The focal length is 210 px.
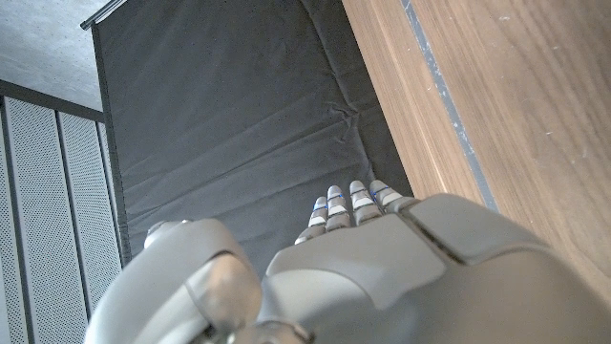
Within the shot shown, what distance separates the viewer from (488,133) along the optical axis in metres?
0.201

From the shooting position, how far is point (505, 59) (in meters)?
0.158

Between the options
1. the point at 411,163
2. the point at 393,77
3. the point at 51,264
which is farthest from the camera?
the point at 51,264

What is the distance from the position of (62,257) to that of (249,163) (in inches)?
42.92

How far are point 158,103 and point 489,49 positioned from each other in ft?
2.679

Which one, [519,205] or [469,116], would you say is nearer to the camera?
[519,205]

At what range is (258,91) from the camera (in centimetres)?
60.5

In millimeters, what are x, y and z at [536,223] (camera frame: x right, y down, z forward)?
(199, 35, 180)

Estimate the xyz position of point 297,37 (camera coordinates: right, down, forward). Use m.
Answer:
(-0.010, -0.359, 0.593)

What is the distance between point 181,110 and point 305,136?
0.413 metres

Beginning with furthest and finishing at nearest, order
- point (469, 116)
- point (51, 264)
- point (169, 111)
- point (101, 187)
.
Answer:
point (101, 187), point (51, 264), point (169, 111), point (469, 116)

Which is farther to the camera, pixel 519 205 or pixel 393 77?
pixel 393 77

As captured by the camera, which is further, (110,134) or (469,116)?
(110,134)

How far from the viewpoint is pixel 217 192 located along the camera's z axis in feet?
1.987

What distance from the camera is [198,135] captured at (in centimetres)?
64.1

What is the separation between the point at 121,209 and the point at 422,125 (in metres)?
0.868

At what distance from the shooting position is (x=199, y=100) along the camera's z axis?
2.143ft

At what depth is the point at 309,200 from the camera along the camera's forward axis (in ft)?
1.762

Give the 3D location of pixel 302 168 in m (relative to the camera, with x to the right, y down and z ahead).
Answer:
(0.003, -0.021, 0.549)

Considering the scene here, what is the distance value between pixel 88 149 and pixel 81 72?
36.9 cm

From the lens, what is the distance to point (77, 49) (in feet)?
3.031

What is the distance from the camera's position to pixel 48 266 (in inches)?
36.81

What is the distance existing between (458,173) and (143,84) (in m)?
0.906
